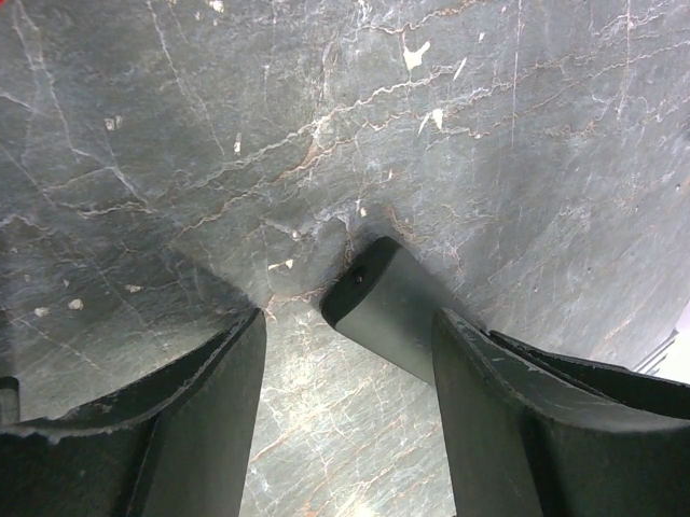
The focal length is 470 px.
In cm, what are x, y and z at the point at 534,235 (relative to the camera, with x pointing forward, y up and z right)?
(24.6, 1.2, 10.1)

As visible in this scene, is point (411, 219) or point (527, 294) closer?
point (411, 219)

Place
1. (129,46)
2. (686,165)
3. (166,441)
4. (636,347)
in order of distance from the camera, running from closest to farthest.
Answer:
(166,441)
(129,46)
(686,165)
(636,347)

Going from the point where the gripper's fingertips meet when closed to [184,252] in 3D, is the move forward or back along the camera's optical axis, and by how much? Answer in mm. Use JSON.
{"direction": "back", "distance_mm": 24}

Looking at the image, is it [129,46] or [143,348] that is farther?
[143,348]

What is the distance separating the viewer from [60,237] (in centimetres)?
10.5

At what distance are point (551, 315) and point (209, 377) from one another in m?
0.280

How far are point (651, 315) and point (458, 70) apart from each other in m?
0.487

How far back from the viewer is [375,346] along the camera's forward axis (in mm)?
181

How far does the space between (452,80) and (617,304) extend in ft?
1.103

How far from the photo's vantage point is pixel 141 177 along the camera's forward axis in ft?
0.360

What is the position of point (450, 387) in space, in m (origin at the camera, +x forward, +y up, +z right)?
(0.118, -0.033, 0.027)

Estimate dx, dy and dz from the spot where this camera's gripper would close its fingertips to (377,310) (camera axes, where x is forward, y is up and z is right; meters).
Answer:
(0.018, 0.000, 0.011)

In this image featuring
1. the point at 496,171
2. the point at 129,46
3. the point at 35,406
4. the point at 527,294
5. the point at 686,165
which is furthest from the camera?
the point at 686,165

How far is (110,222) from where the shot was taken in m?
0.110

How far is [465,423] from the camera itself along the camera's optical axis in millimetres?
103

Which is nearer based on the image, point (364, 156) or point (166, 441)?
point (166, 441)

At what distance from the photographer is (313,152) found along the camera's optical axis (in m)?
0.136

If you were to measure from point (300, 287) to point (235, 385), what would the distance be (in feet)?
0.175

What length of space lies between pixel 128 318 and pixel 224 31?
0.076 metres

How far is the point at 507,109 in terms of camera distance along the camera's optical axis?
0.601 feet

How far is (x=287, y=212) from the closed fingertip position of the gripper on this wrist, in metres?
0.038

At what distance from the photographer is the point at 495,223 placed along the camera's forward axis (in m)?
0.216

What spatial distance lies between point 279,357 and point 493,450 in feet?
0.320

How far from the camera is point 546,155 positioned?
218 millimetres

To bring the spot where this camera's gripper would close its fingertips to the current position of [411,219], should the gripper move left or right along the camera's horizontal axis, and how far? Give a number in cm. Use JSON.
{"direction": "right", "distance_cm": 2.5}

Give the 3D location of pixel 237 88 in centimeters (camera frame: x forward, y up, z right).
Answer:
(11.4, 4.2, -2.6)
